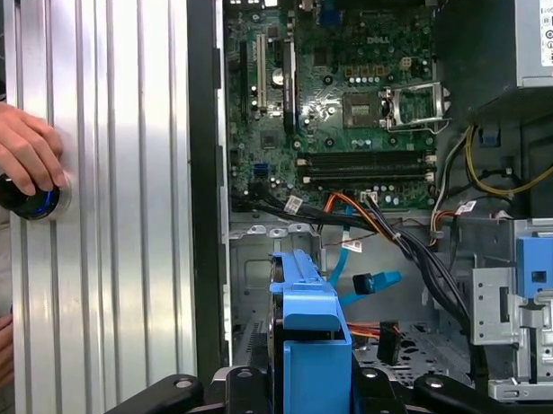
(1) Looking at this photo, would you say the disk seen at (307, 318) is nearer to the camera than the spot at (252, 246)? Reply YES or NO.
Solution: YES
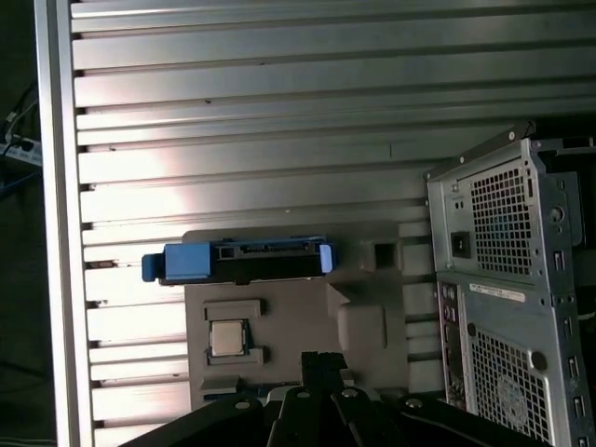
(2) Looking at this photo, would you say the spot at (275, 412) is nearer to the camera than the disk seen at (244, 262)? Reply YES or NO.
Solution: YES
